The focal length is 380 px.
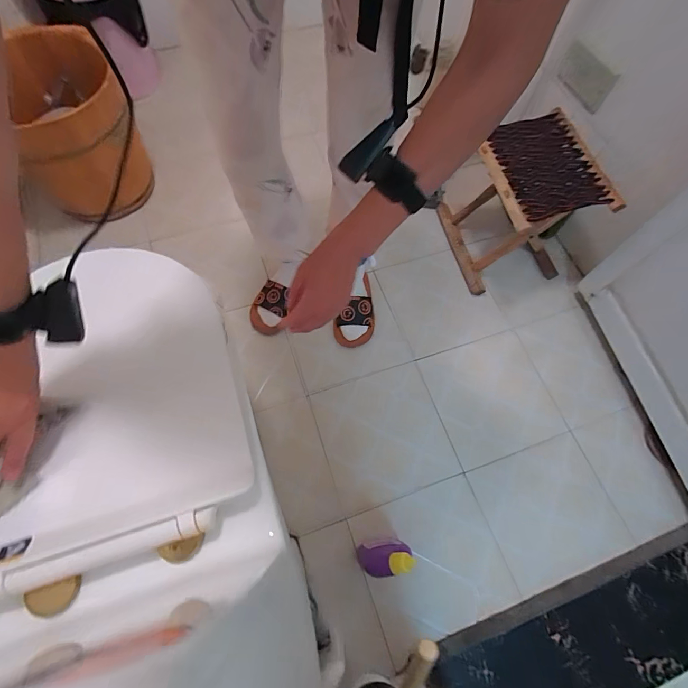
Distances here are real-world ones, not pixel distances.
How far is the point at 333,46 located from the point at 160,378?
537 millimetres

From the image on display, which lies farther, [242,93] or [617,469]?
[617,469]

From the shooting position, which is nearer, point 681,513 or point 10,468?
point 10,468

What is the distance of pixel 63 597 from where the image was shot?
41.9 centimetres

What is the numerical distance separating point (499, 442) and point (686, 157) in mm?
687

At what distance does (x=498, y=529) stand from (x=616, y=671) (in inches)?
11.20

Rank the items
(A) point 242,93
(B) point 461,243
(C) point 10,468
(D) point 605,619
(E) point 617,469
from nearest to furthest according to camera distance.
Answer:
(C) point 10,468 < (A) point 242,93 < (D) point 605,619 < (E) point 617,469 < (B) point 461,243

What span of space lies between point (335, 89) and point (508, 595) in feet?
3.229

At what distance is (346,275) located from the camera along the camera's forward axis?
453 millimetres

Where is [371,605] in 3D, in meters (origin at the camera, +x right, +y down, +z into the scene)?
(0.057, 0.534, 0.769)

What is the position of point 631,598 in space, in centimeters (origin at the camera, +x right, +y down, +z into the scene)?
(56.9, 50.5, 74.5)

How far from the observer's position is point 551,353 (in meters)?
0.946

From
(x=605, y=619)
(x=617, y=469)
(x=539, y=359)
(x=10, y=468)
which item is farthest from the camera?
(x=539, y=359)

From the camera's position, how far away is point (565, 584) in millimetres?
759

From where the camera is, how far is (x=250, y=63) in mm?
515

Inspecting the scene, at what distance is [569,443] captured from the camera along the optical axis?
86.5 centimetres

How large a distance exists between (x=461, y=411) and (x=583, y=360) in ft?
1.067

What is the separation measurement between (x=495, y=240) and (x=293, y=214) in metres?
0.562

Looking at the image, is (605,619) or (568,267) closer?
(605,619)

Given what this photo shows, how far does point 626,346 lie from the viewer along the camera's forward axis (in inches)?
33.89

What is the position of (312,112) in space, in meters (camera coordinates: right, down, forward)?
(-0.102, -0.753, 1.221)

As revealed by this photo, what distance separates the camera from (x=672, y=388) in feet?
2.572

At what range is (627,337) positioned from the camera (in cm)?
85.5
